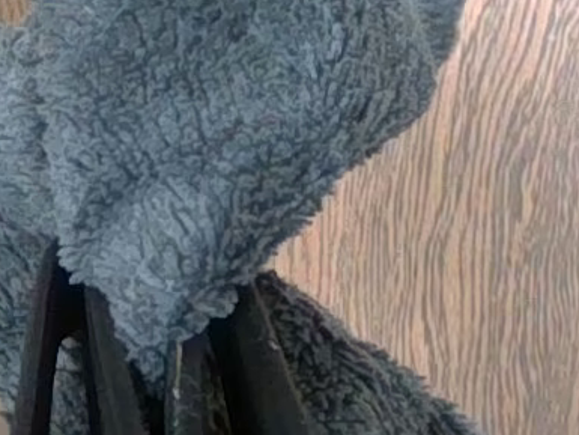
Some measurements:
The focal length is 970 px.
| true distance the spot at pixel (512,228) to the spot at pixel (451,368) (mm) | 80 |
| depth of the spot at pixel (510,358) (mm) | 538 |
| the spot at pixel (451,368) z-depth (mm) | 534 |
| the spot at pixel (512,228) distance from viewpoint (mm) | 511 |
| the spot at pixel (406,303) distance from lens (mm) | 515 |
| dist the spot at pixel (510,358) to the spot at pixel (406,303) (mm) | 66 |
